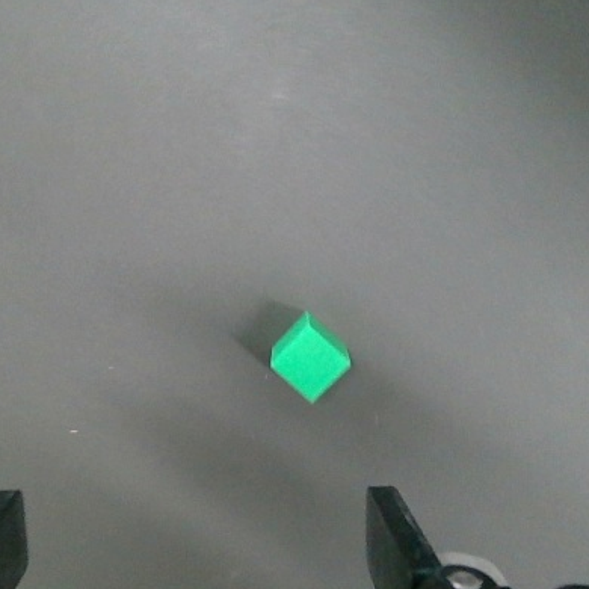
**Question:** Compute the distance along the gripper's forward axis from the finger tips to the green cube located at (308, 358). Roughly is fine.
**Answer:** 19 cm

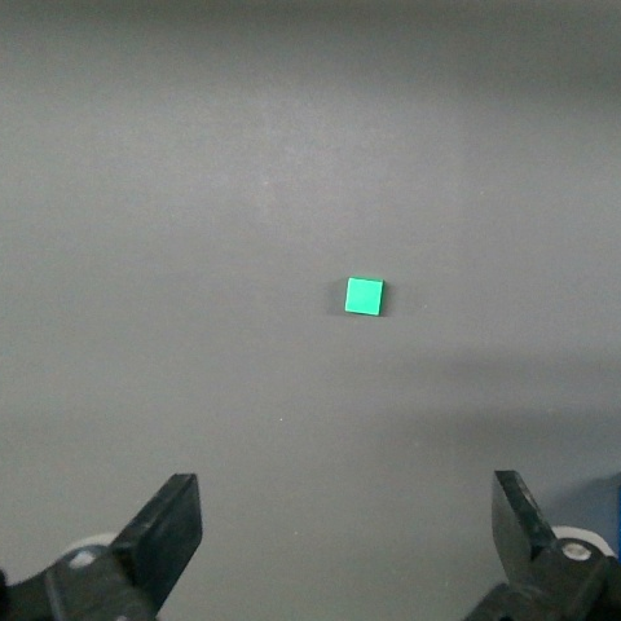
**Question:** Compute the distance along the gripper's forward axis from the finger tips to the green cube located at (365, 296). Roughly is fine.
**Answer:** 37 cm

